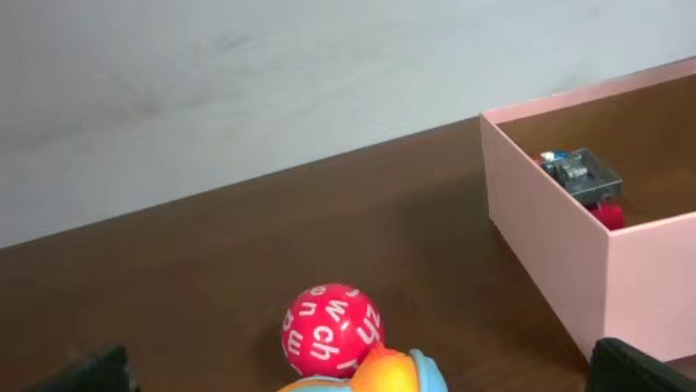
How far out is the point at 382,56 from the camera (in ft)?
1.960

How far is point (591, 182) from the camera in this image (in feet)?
0.998

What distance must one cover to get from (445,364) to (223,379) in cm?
15.7

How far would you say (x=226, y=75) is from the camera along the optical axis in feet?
1.909

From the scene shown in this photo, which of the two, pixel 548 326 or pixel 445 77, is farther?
pixel 445 77

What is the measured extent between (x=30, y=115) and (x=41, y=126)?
0.017 metres

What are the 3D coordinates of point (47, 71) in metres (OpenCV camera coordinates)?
(-0.342, -0.143, 0.554)

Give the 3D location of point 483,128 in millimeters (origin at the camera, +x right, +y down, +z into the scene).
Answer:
(108, -54, 375)

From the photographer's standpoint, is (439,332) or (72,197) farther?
(72,197)

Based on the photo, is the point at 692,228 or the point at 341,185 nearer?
the point at 692,228

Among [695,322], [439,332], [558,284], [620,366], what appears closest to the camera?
[620,366]

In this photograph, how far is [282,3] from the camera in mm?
555

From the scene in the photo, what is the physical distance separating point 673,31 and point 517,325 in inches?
22.15

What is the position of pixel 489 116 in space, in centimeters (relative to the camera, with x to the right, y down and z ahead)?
(11.3, -6.3, 37.5)

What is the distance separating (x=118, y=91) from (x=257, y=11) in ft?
0.630

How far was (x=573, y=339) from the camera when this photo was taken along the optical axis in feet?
0.965

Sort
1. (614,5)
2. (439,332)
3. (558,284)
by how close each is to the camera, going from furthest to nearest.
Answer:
(614,5), (439,332), (558,284)

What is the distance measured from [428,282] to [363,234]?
0.101 metres

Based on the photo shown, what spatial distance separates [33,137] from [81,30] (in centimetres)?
14.7

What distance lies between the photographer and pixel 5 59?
544 millimetres

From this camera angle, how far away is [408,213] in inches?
18.57

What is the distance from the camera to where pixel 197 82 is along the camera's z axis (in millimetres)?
582

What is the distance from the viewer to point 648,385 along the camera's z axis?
7.4cm
